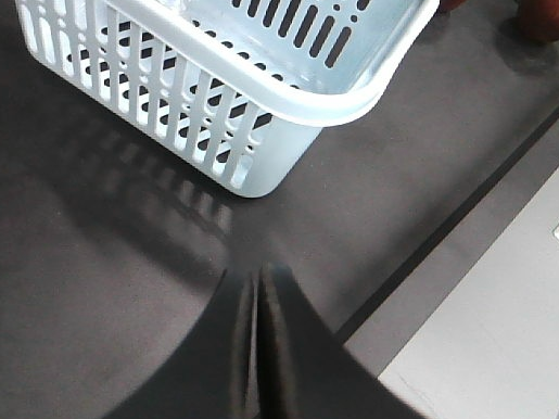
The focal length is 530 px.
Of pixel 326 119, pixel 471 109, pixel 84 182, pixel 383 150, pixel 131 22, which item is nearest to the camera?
pixel 326 119

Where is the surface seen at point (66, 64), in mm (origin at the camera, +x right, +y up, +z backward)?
(-150, 102, -370)

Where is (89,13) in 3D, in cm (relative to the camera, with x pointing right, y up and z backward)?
(-11.2, 11.5, -30.7)

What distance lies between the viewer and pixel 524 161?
0.41 metres

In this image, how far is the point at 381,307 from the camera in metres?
0.34

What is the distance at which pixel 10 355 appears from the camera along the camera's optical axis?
0.30 m

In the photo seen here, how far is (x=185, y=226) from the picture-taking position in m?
0.37

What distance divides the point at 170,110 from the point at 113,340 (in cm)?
14.3

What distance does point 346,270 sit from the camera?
389 millimetres

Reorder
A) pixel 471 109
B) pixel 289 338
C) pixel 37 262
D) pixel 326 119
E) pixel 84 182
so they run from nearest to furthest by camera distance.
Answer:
pixel 289 338 < pixel 326 119 < pixel 37 262 < pixel 84 182 < pixel 471 109

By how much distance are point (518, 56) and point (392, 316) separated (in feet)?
1.23

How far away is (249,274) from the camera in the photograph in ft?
0.37

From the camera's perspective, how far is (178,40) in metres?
0.27

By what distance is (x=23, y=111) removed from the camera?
0.38 metres

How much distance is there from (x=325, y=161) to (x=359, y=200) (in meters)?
0.04

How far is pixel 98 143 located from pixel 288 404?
0.35m

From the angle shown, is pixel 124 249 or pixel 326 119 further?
pixel 124 249

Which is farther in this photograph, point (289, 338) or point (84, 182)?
point (84, 182)

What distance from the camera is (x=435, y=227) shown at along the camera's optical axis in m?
0.43

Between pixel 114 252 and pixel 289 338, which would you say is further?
pixel 114 252

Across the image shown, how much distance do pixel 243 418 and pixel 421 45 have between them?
530 mm

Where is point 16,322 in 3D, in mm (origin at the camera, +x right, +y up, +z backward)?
(-150, -65, -311)
